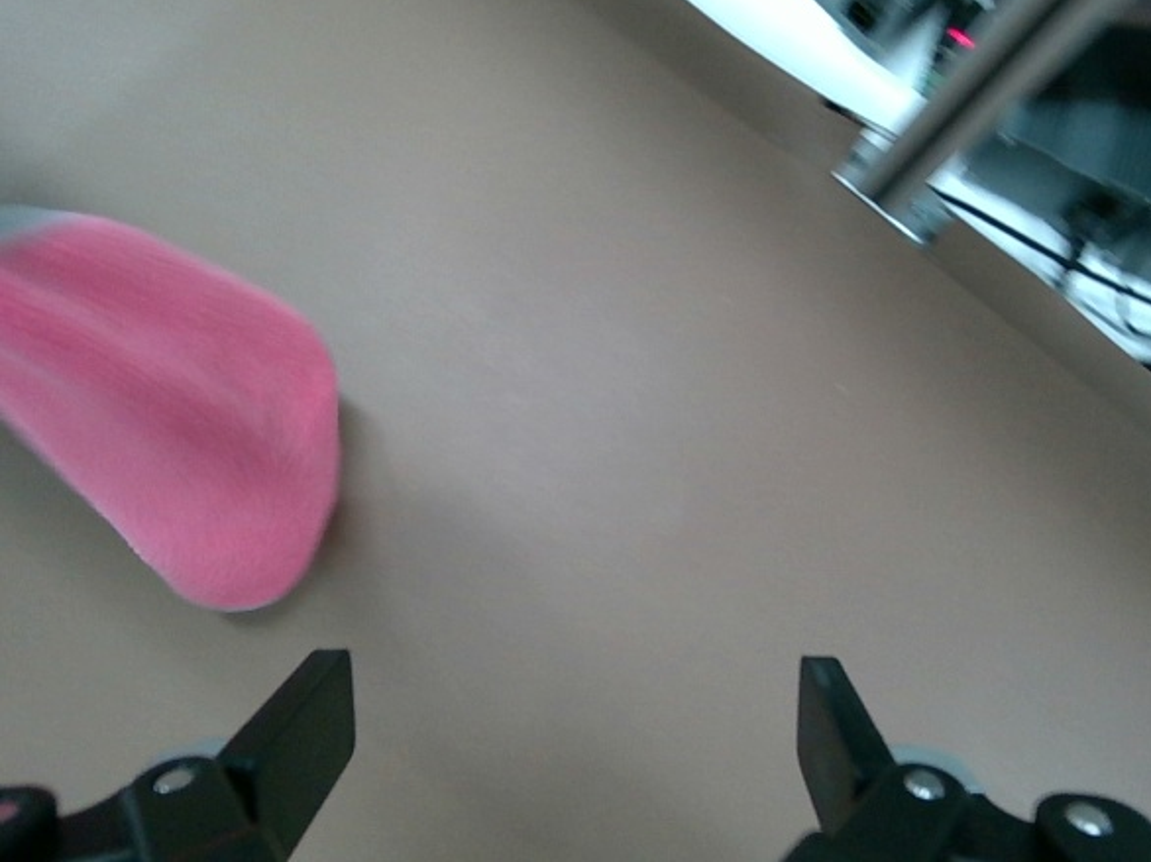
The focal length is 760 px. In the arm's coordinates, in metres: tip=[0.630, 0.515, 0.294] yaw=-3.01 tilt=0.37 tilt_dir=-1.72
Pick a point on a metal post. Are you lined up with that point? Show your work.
Metal post: pixel (1022, 38)
Spot straight below the gripper: (557, 614)
Error right in the picture ≈ 0.221 m
Error up in the picture ≈ 0.275 m
Picture right, in the arm's axes = (cos(yaw), sin(yaw)) = (cos(-3.01), sin(-3.01)) = (-0.991, -0.131)
Picture up, in the arm's axes = (-sin(yaw), cos(yaw)) = (0.131, -0.991)
Move = error right × picture right + error up × picture up = 0.221 × (-0.991, -0.131) + 0.275 × (0.131, -0.991) = (-0.183, -0.301) m
New position = tip + move = (0.630, 0.515) + (-0.183, -0.301) = (0.447, 0.214) m
Length of the move = √((-0.183)² + (-0.301)²) = 0.352 m
Lined up (within 0.02 m)? 0.352 ≥ 0.02, so no
